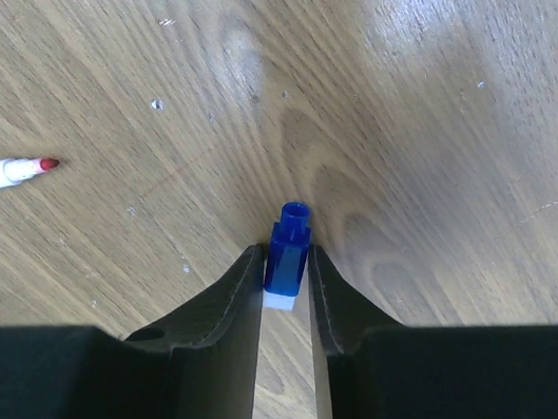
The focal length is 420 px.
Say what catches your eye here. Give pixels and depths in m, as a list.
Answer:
- short blue marker (289, 249): 0.140 m

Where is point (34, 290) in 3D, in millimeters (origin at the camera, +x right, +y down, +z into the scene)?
(-103, 34, 180)

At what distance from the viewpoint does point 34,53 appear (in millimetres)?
125

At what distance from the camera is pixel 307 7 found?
0.357 ft

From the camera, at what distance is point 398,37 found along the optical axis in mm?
110

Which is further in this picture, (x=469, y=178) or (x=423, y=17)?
(x=469, y=178)

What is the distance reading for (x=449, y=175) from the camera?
12.9 cm

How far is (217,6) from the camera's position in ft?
0.366

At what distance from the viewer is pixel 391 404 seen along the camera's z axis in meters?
0.030

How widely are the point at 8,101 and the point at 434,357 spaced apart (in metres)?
0.149

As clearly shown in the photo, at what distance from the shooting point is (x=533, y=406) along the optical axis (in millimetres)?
30

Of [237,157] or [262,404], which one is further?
[262,404]

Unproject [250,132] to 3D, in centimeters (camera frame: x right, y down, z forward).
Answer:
(-0.9, -2.4, 13.0)

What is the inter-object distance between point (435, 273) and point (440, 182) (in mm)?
38

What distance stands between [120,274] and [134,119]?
0.068 metres

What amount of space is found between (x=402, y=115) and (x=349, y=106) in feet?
0.052

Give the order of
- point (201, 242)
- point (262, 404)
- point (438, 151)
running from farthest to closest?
point (262, 404) > point (201, 242) > point (438, 151)

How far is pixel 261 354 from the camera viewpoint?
18.5cm
